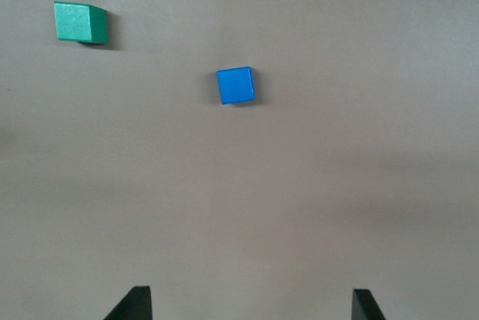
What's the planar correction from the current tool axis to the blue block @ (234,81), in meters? left by 0.051, then up by 0.153
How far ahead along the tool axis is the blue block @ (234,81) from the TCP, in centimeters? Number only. 36.3
